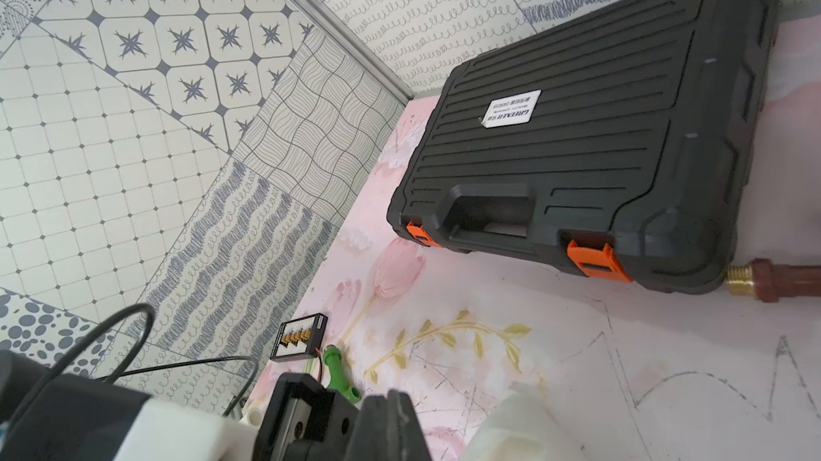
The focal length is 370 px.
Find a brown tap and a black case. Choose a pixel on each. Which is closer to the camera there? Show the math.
Brown tap: at (757, 278), depth ~ 24.4 cm
Black case: at (621, 170), depth ~ 29.6 cm
Compare the depths: 24.4 < 29.6
Closer to the camera: brown tap
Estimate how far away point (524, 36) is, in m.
0.56
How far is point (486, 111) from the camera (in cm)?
47.5
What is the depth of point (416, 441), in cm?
7.5
